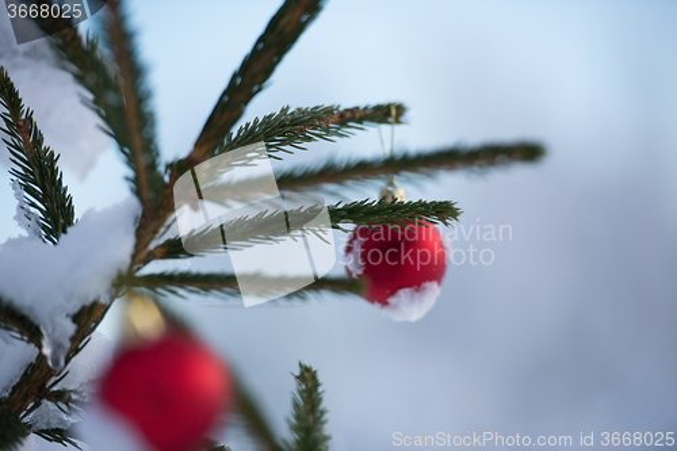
### How wide must the gripper open to fit around the red christmas ball at [398, 267]?
I'd put it at 2.5in.

### What's the z-distance of the red christmas ball at [398, 267] from the camera?
Looks like 11.7in.

